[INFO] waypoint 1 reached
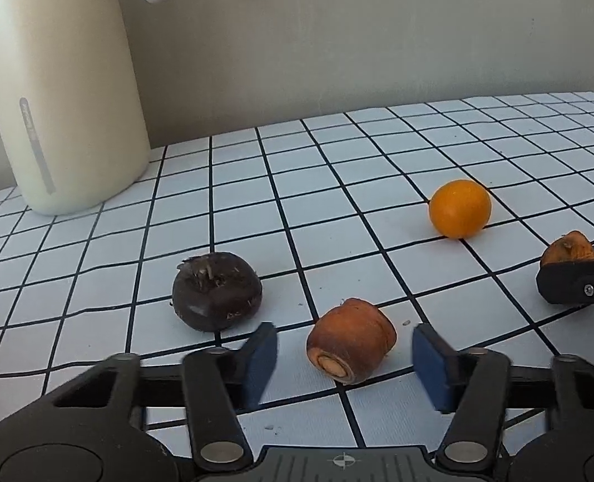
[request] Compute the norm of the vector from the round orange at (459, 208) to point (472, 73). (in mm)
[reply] 322
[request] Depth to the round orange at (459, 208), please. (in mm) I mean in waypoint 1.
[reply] 212
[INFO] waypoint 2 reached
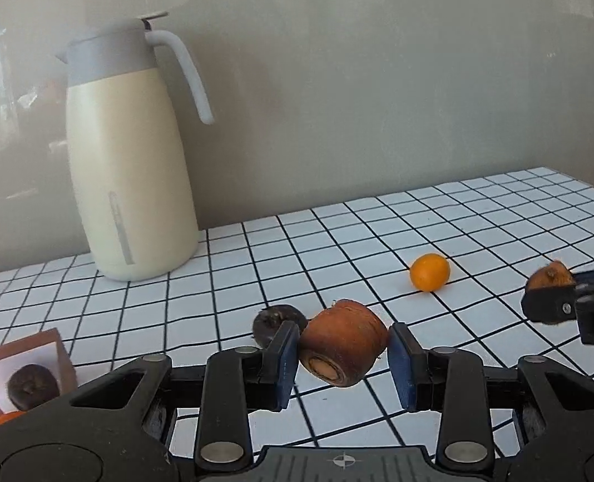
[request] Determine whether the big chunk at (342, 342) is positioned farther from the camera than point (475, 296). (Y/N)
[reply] N
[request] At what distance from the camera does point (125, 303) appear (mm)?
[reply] 395
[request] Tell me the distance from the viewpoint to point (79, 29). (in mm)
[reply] 429
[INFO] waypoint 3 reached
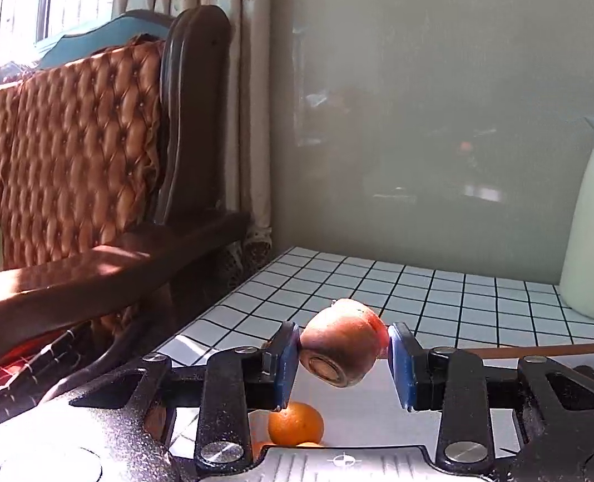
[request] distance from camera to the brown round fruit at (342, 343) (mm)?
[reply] 135
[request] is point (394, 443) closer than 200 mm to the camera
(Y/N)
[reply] N
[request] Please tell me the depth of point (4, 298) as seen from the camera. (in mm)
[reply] 292
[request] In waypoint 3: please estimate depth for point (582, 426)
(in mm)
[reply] 57
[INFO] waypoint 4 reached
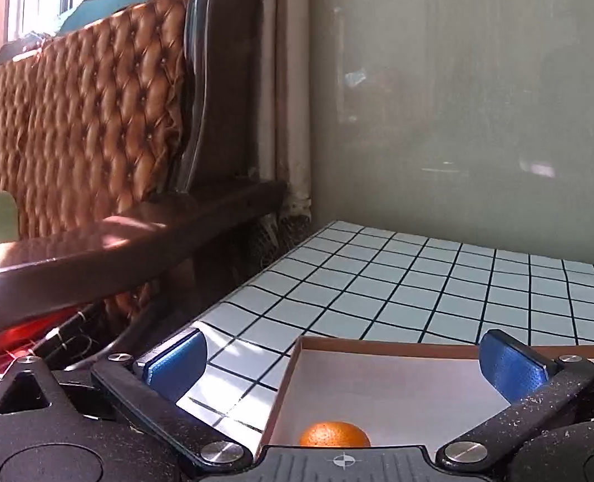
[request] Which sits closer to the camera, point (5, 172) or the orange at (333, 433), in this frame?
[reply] orange at (333, 433)
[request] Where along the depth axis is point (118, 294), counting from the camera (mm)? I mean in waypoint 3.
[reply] 422
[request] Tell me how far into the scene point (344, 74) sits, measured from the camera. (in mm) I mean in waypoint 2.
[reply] 527
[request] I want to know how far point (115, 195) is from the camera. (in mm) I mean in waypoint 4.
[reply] 535
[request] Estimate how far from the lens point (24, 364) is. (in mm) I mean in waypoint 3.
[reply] 476
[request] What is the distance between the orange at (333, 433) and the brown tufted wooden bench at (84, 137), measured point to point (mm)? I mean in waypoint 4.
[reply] 587
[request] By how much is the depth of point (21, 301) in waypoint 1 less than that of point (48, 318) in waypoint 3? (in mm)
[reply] 111
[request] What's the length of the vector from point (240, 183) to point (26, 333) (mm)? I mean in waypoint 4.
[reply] 379
